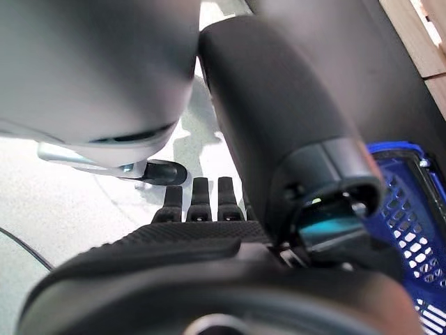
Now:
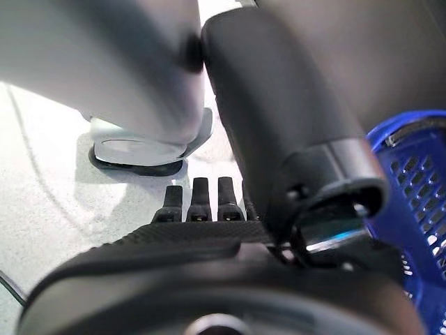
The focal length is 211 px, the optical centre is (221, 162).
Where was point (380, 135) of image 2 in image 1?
hidden
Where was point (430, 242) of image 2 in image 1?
[406, 256]
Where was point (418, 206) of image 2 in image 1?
[395, 225]
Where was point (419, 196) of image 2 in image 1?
[395, 217]
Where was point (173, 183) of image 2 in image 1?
hidden
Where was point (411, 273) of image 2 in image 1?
hidden
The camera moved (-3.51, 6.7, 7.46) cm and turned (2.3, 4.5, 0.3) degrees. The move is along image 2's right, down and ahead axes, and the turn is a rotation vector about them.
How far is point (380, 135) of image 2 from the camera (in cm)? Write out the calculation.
Match in image 1: hidden, so can't triangulate
Depth ≈ 23.5 cm
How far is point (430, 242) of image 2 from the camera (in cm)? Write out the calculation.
Match in image 1: (406, 256)
Lens distortion: small
With the camera's turn undone = (406, 256) rotated by (-2.3, -4.5, -0.3) degrees = (382, 259)
Shift in x = 382 − 430 = -48 px
Pixels from centre = 382 − 221 = 161 px
Depth = (focal length × move right − pixels from centre × move ahead) ÷ shift = (211 × (-3.51) − 161 × 7.46) ÷ (-48) = (-740.61 − 1201.06) ÷ (-48) = -1941.67 ÷ (-48) = 40.5 cm
